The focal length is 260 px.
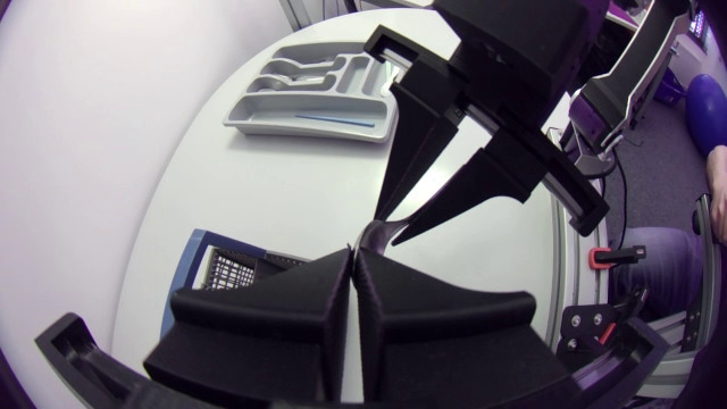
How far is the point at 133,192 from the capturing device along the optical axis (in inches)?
19.88

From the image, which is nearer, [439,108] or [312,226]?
[439,108]

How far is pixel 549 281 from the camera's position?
0.839 ft

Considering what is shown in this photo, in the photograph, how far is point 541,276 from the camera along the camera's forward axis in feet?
0.863

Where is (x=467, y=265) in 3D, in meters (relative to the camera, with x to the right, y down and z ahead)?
(0.151, 0.105, 0.303)

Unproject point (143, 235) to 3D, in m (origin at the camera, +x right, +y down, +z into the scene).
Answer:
(-0.538, 0.130, 0.492)

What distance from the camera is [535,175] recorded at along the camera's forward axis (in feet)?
0.296

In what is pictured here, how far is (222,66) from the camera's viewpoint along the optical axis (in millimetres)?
750

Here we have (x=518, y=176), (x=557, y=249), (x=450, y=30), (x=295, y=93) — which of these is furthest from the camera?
(x=450, y=30)

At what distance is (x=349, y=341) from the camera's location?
0.960 feet

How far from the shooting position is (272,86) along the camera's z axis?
0.566 meters

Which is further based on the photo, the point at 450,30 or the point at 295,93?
the point at 450,30

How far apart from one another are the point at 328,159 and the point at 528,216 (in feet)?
1.107

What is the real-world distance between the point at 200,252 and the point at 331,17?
1.418 m

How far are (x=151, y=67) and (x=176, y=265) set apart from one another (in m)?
0.533

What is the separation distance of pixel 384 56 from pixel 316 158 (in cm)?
32.3

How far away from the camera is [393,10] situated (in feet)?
2.235

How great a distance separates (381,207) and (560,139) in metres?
0.353

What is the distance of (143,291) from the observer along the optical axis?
1.354 feet

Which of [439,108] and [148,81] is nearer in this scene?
[439,108]

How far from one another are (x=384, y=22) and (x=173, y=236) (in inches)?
31.31

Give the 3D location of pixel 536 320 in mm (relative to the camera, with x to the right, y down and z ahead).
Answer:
(240, 177, 237)

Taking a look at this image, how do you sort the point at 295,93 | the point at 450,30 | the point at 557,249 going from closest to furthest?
the point at 557,249 < the point at 295,93 < the point at 450,30
